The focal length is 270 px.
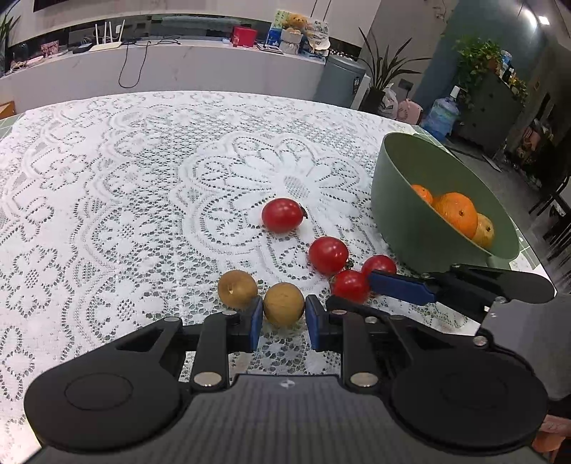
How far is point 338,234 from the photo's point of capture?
0.260 metres

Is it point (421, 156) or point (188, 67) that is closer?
point (421, 156)

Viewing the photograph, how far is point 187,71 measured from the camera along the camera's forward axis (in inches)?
49.70

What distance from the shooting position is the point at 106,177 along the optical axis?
0.227 m

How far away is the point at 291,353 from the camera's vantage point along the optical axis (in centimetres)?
16.9

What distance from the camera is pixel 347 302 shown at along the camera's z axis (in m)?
0.134

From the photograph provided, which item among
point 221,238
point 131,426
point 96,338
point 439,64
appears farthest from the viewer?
point 439,64

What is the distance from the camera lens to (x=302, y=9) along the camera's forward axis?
1.322 meters

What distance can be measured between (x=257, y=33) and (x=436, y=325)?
195.1 centimetres

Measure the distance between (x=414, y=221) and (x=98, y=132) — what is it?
39.0 cm

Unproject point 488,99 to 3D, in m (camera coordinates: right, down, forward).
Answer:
(2.193, -1.510, 1.964)

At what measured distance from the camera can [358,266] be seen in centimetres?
23.9

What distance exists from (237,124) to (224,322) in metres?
0.328

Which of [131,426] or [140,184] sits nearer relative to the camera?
[131,426]

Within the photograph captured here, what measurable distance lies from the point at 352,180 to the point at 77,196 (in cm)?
32.2

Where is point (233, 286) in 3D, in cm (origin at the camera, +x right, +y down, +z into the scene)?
(-3.4, 3.1, 16.9)

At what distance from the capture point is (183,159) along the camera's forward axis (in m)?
0.276

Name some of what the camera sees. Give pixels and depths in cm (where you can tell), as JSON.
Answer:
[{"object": "brown longan", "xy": [284, 303], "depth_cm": 14.3}, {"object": "lace tablecloth", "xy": [125, 200]}]
